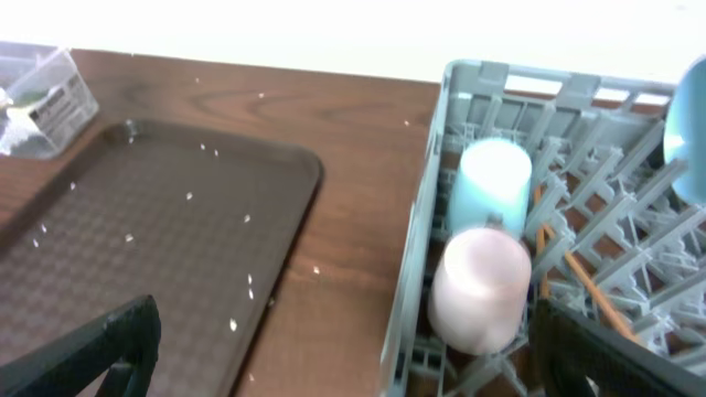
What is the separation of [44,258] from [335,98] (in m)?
0.39

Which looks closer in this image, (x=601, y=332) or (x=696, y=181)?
(x=601, y=332)

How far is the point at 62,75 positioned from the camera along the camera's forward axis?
43.9 cm

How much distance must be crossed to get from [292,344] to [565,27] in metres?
0.50

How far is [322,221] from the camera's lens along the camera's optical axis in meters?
0.39

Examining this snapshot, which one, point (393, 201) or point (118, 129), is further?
point (118, 129)

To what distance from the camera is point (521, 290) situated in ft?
0.75

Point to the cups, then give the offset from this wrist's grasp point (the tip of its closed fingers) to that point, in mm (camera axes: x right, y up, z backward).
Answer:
(479, 289), offset (83, -24, -133)

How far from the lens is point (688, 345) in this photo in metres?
0.29

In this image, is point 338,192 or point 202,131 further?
point 202,131

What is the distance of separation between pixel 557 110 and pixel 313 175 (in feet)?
0.96

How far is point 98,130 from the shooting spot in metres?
0.48

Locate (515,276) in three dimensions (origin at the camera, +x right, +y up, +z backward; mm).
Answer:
(107, -51, -231)

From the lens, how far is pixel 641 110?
0.41 metres

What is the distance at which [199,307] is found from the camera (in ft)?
1.07

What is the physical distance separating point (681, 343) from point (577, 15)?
37.7 centimetres

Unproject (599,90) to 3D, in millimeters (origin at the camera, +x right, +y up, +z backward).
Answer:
(276, 117, -391)

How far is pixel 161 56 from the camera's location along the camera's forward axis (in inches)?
23.74
